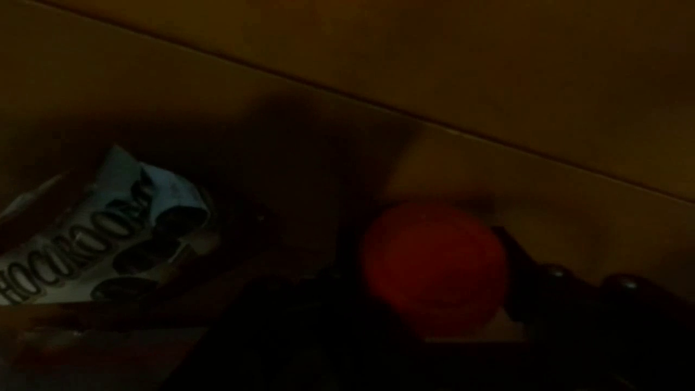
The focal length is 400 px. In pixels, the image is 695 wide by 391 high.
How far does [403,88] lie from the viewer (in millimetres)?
122

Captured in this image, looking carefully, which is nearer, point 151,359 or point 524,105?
point 524,105

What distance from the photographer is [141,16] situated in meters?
0.104

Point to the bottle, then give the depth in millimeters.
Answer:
(438, 254), 134 millimeters

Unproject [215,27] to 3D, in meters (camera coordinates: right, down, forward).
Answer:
(-0.036, -0.046, 0.106)

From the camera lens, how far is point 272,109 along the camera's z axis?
126mm

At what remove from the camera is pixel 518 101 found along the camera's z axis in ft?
0.418

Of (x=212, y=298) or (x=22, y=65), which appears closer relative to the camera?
(x=22, y=65)

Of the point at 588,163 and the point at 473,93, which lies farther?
the point at 588,163

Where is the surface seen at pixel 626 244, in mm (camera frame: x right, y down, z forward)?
(130, 22, 188)

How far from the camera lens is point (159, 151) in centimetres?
13.7

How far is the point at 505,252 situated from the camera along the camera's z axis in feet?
0.458

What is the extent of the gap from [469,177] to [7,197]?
174 mm

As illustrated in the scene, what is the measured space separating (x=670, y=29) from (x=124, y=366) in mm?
259

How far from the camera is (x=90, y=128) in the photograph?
0.129 metres

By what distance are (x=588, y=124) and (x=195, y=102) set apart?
129 mm

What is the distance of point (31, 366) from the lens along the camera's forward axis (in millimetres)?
189
